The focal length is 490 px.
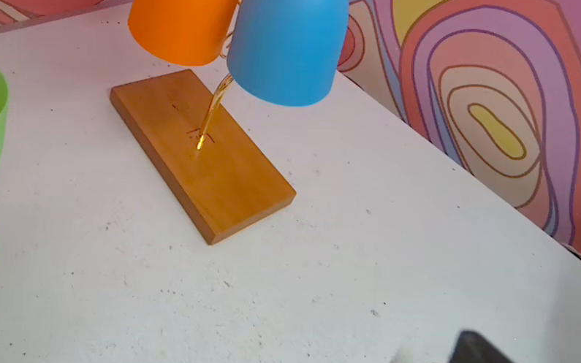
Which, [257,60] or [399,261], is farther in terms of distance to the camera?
[399,261]

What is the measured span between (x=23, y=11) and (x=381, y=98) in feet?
1.932

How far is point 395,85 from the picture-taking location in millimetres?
842

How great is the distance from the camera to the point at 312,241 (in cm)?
55.8

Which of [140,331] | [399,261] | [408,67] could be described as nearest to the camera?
[140,331]

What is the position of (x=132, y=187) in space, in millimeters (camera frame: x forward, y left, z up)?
(500, 166, -6)

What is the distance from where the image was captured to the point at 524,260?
68.6 cm

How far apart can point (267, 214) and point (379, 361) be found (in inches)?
6.30

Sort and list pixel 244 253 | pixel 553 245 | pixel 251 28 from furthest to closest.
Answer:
pixel 553 245, pixel 244 253, pixel 251 28

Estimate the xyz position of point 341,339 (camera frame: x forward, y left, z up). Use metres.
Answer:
(0.499, -0.040, -0.130)

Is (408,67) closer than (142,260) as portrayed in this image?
No

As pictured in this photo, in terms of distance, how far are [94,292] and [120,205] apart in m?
0.091

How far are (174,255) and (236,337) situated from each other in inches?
3.45

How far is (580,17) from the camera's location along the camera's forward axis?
26.15 inches

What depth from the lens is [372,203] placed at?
0.636 metres

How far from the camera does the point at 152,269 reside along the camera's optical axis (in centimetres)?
45.4

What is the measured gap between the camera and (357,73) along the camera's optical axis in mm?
873

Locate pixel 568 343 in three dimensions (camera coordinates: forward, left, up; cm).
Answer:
(62.1, -28.2, -15.0)

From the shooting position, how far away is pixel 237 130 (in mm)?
589

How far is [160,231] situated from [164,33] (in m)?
0.204

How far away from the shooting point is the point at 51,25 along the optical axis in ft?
1.970

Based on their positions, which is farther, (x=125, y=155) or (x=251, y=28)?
(x=125, y=155)

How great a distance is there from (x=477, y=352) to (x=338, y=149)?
58.5 cm
